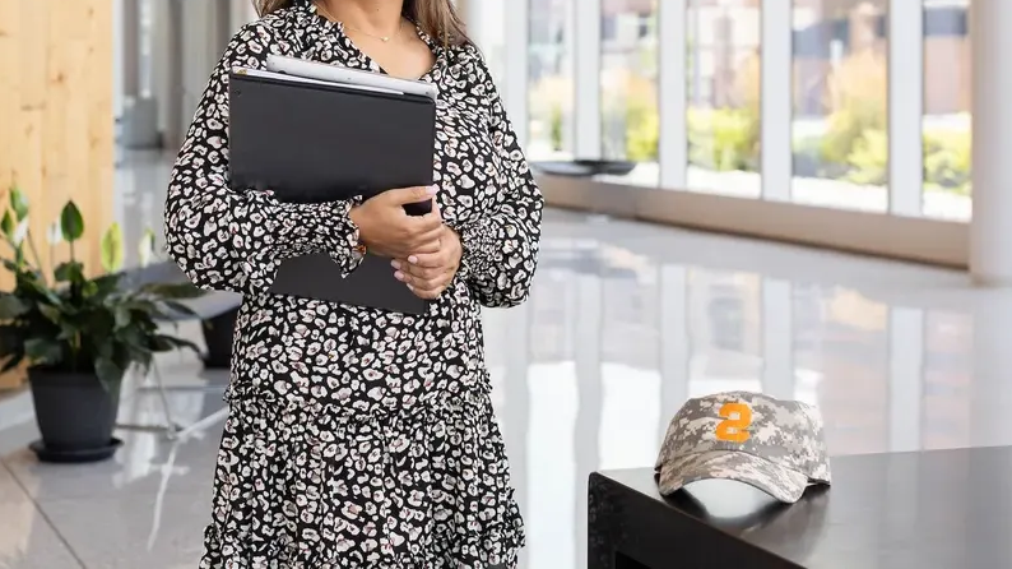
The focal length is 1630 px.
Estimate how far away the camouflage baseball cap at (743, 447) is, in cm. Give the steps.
Edges: (654, 465), (831, 474)
Physical size ≈ 20.9 cm
Apparent size = √((831 − 654)² + (474 − 465)²) = 177 px
Depth = focal length × physical size / apparent size = 1630 × 20.9 / 177 = 192.5 cm
